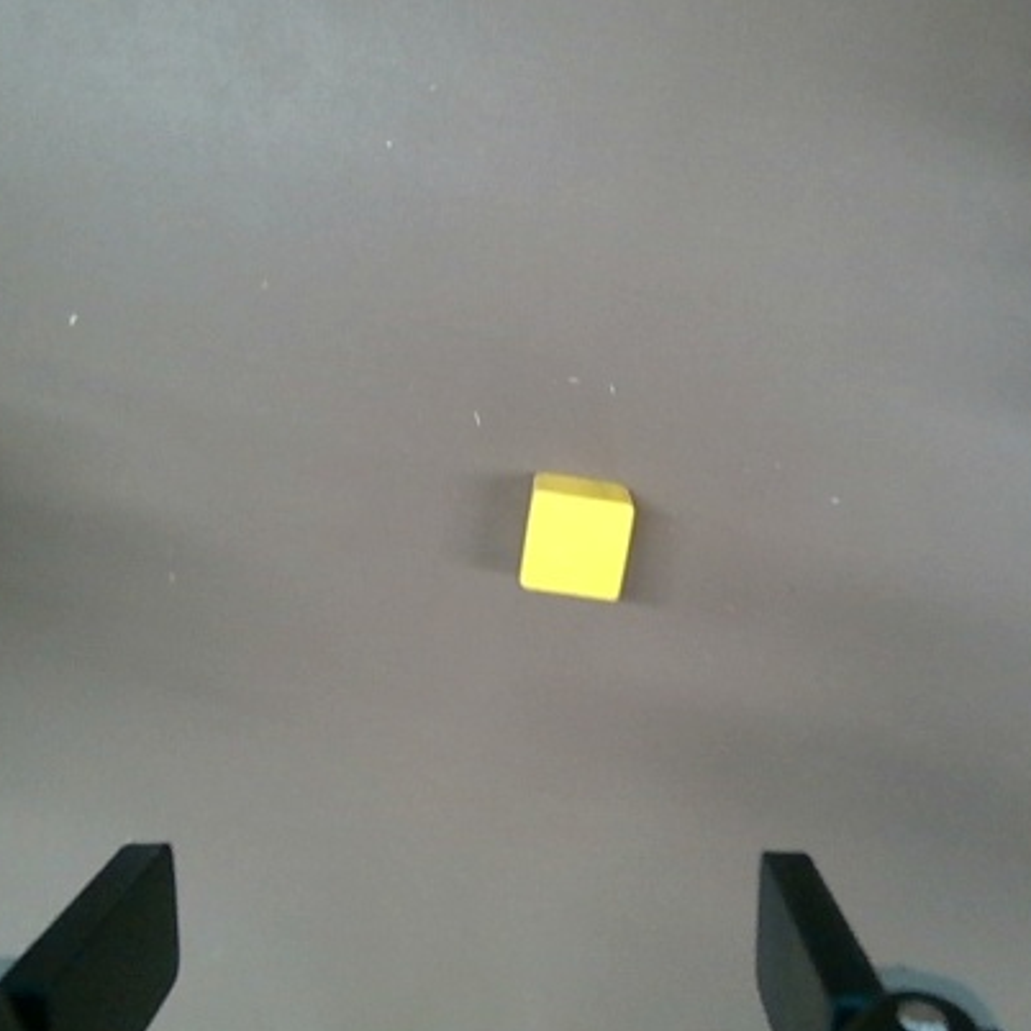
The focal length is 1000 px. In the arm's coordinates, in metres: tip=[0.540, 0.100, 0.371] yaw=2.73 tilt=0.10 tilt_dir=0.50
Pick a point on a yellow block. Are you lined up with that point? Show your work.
Yellow block: pixel (578, 534)
Spot straight below the gripper: (554, 506)
Error right in the picture ≈ 0.011 m
Error up in the picture ≈ -0.014 m
Picture right, in the arm's axes = (cos(yaw), sin(yaw)) = (cos(2.73), sin(2.73)) = (-0.916, 0.400)
Picture up, in the arm's axes = (-sin(yaw), cos(yaw)) = (-0.400, -0.916)
Move = error right × picture right + error up × picture up = 0.011 × (-0.916, 0.400) + (-0.014) × (-0.400, -0.916) = (-0.004, 0.017) m
Goal = tip + move = (0.540, 0.100) + (-0.004, 0.017) = (0.536, 0.117) m
Length of the move = √((-0.004)² + 0.017²) = 0.017 m
Lined up (within 0.02 m)? 0.017 < 0.02, so yes
